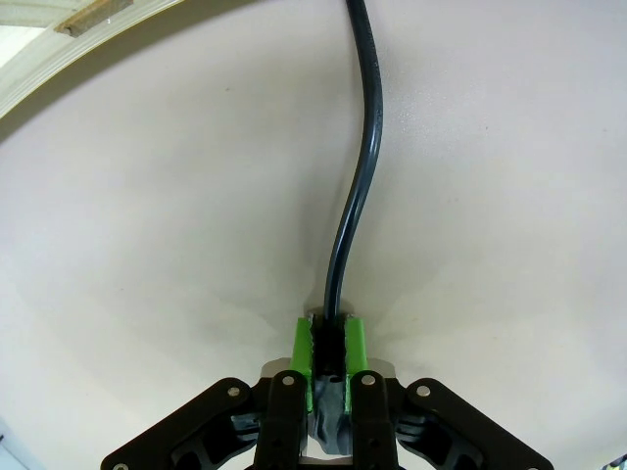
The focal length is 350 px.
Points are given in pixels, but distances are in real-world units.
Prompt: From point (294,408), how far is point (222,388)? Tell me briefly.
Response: I get 23mm.

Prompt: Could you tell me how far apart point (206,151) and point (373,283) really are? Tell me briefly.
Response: It comes to 88mm.

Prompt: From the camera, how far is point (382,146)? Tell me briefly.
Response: Roughly 129mm.

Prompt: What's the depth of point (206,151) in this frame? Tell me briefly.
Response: 133mm, roughly.

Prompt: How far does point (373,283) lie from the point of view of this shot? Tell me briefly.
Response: Depth: 151mm.

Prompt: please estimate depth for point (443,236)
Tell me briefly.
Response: The camera is 141mm from point (443,236).

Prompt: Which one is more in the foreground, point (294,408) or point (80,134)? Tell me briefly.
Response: Point (294,408) is nearer the lens.

